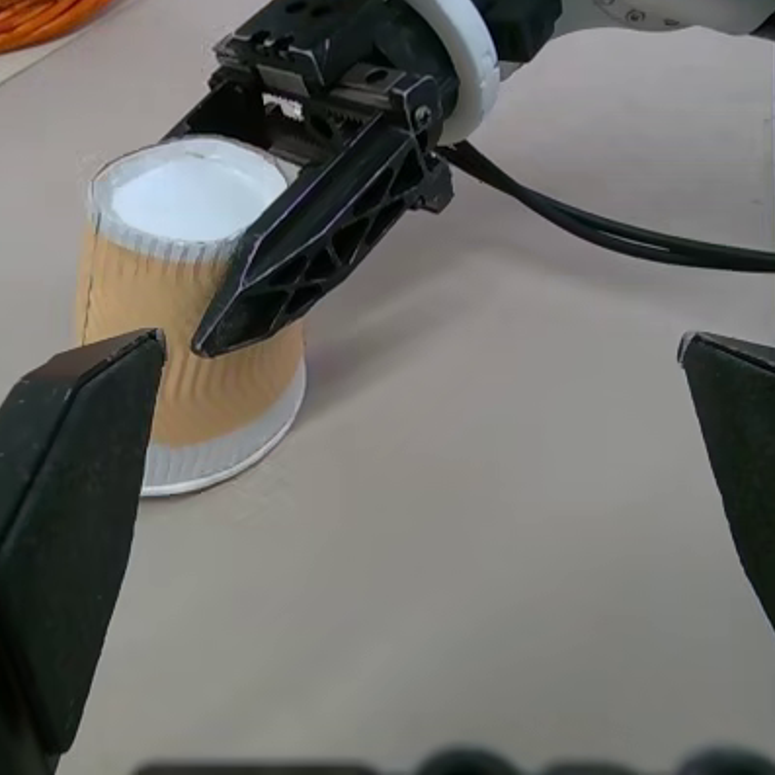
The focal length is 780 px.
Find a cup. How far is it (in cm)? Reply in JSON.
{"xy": [196, 317], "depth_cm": 18.7}
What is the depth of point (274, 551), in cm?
21.5
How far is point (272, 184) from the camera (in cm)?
19.6
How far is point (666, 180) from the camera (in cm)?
35.8
